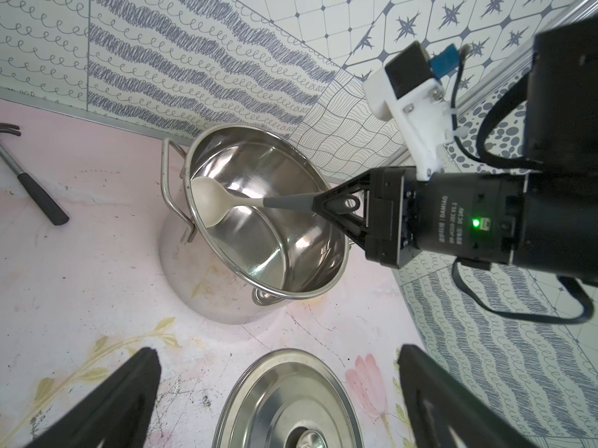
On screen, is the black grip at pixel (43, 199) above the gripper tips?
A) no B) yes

B)

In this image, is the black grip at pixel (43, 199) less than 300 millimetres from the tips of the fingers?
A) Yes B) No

B)

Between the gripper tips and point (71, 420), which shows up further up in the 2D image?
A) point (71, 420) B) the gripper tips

B)

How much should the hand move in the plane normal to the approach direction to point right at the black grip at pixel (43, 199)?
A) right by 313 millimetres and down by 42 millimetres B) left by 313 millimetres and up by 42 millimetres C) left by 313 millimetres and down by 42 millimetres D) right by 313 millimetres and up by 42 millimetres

C)

